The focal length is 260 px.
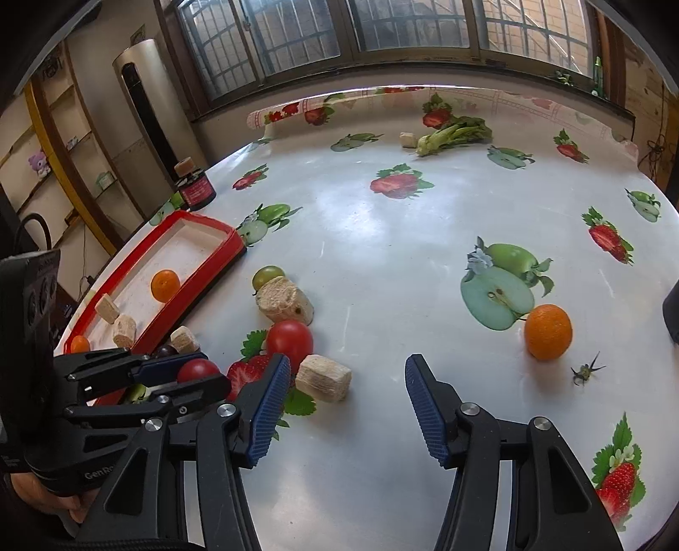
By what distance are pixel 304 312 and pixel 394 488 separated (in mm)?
129

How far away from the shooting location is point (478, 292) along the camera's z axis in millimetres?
175

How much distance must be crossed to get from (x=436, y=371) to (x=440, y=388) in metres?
0.06

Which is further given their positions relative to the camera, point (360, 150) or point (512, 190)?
point (360, 150)

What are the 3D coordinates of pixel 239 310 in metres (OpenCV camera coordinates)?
(-0.093, 0.016, 0.214)

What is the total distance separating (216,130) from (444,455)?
219.2 centimetres

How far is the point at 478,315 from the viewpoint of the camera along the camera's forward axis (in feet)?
0.54

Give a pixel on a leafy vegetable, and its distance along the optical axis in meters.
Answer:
[454,135], 0.323 meters

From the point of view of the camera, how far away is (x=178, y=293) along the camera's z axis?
0.20 m

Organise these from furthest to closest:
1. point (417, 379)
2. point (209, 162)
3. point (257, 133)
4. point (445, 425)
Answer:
1. point (209, 162)
2. point (257, 133)
3. point (417, 379)
4. point (445, 425)

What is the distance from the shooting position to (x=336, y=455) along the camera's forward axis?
12.8cm

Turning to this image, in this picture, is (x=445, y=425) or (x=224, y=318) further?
(x=224, y=318)

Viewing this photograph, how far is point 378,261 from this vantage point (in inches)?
8.43

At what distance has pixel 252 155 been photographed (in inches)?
19.52

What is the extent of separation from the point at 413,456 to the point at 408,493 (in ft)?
0.07

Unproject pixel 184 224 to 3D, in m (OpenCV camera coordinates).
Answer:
(-0.261, -0.109, 0.353)

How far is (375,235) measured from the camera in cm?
23.5

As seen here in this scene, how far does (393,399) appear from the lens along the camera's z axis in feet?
0.47
